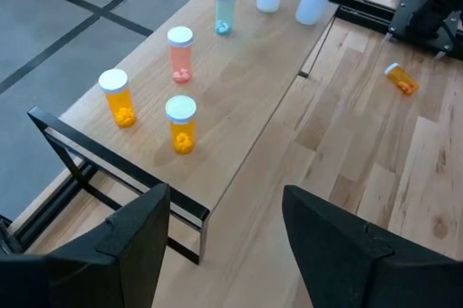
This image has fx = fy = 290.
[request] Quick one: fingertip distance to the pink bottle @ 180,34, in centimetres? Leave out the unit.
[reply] 24.0
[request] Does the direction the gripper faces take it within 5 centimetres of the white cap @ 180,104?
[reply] Yes.
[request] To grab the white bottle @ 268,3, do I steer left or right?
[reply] right
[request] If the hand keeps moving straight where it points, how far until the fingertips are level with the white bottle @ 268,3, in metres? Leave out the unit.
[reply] 0.366
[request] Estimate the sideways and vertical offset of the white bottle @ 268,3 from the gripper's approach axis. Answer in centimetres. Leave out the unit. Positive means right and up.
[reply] 7.9, 10.9
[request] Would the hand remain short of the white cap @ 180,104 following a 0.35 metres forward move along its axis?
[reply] No.
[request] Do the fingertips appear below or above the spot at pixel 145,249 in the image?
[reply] Above.
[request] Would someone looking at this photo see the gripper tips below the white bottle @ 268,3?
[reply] Yes.
